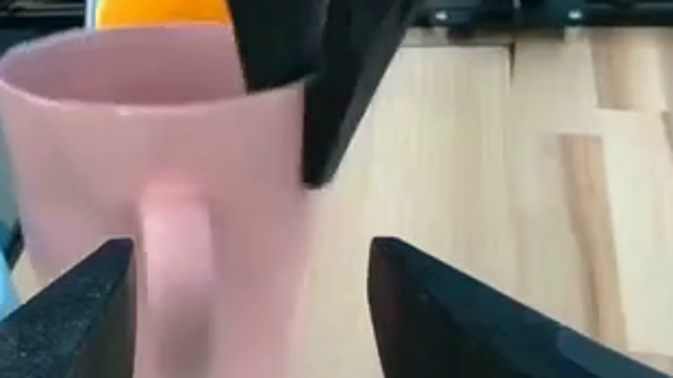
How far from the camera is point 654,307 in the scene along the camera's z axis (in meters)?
0.479

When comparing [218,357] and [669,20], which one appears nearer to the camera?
[218,357]

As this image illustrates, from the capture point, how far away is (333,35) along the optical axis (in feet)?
0.510

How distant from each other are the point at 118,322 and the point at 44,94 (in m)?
0.124

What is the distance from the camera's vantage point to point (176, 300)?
0.500ft

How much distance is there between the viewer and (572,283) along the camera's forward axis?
1.613 ft

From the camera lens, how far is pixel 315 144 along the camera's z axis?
166mm

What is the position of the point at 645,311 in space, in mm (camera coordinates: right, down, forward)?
(183, 73, 477)

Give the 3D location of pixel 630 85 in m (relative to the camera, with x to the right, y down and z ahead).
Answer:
(0.225, -0.082, 0.604)

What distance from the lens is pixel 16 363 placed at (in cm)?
6.2

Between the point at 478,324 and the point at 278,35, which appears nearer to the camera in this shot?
the point at 478,324

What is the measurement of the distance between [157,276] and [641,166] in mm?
475

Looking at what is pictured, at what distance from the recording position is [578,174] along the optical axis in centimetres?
55.0

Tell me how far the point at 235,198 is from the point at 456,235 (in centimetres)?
20.2

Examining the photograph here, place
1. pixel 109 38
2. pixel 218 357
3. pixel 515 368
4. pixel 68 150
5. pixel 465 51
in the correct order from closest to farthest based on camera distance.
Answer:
pixel 515 368
pixel 68 150
pixel 218 357
pixel 109 38
pixel 465 51

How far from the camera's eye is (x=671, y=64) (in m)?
0.617

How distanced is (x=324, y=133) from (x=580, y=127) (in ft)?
1.495

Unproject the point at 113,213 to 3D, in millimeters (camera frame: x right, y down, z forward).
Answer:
(-51, 6, 155)

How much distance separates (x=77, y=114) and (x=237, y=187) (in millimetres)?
39

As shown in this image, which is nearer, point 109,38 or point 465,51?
point 109,38

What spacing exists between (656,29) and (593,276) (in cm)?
26.4

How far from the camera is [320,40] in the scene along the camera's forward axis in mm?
159

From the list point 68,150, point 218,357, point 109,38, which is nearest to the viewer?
point 68,150
